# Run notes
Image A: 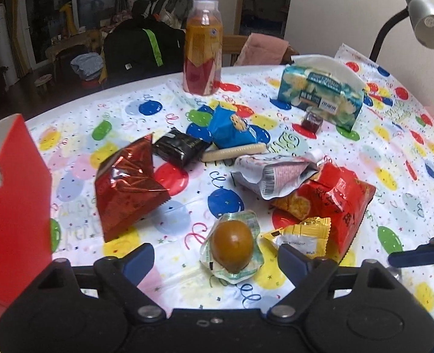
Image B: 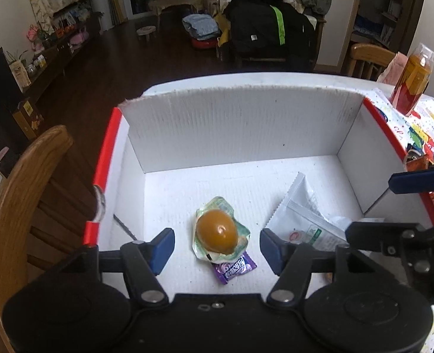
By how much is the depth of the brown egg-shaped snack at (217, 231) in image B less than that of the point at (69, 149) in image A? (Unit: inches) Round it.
4 in.
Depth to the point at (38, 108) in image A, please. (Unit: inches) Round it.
73 in.
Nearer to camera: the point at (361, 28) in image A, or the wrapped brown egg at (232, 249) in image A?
The wrapped brown egg at (232, 249) in image A.
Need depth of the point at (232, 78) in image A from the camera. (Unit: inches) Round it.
19 in.
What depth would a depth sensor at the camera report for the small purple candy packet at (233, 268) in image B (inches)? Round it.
8 in.
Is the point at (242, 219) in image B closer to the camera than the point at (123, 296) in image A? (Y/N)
N.
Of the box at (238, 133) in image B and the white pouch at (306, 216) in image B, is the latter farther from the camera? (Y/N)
N.
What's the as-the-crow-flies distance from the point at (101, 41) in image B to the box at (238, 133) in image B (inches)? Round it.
150 in.
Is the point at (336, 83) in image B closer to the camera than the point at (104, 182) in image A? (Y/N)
N.
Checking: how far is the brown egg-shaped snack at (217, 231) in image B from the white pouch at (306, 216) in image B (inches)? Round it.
3 in.
